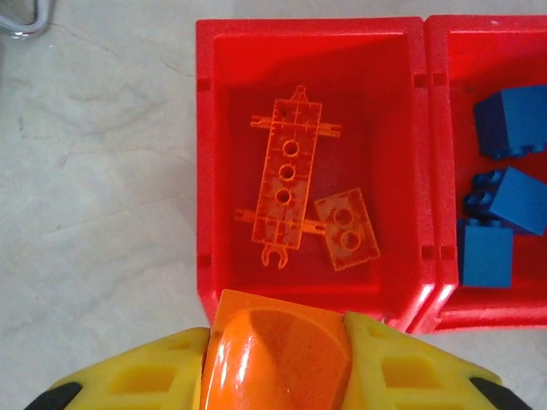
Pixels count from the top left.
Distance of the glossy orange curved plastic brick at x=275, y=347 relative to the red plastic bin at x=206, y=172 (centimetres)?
11.7
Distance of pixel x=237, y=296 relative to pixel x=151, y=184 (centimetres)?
19.6
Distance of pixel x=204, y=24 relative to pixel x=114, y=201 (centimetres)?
14.0
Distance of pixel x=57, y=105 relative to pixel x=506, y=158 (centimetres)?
32.9
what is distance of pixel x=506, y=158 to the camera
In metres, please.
0.255
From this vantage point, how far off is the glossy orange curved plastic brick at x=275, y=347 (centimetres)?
7.5
